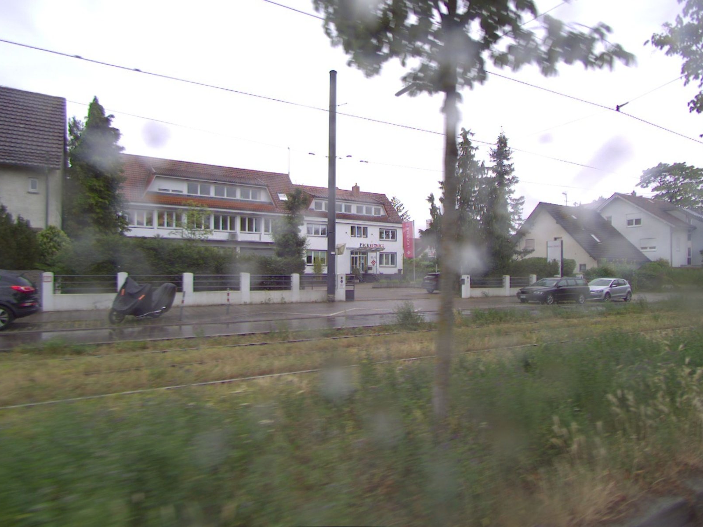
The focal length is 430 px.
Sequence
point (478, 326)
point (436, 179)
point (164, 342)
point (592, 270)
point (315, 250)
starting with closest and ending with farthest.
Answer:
point (164, 342)
point (478, 326)
point (436, 179)
point (592, 270)
point (315, 250)

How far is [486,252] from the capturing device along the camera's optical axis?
29.2 m

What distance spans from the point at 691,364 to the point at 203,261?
59.1 ft

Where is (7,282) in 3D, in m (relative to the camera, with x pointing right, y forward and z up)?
(-9.60, 11.87, -0.50)

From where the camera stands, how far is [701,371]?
4314mm

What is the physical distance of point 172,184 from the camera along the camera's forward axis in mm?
42008

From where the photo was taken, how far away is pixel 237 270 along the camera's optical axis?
2032cm

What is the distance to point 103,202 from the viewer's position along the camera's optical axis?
24.8 m

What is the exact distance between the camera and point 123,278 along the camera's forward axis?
17100 millimetres

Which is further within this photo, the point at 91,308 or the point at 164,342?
the point at 91,308

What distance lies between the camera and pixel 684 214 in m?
52.2

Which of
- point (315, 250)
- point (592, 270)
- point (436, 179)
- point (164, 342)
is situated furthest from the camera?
point (315, 250)

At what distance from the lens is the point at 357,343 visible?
28.6 feet

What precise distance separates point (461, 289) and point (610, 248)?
1063 inches

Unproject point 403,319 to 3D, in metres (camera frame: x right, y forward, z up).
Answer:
(1.51, 12.59, -1.56)

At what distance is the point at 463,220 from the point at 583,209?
29117 mm

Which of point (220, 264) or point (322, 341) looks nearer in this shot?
point (322, 341)

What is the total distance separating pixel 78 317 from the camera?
14308 millimetres

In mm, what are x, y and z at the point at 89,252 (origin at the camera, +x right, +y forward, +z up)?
(-10365, 16938, 424)

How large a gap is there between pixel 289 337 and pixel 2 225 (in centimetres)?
1224

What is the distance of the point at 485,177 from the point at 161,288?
21795 mm

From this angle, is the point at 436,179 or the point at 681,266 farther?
the point at 681,266

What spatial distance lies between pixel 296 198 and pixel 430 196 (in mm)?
10846
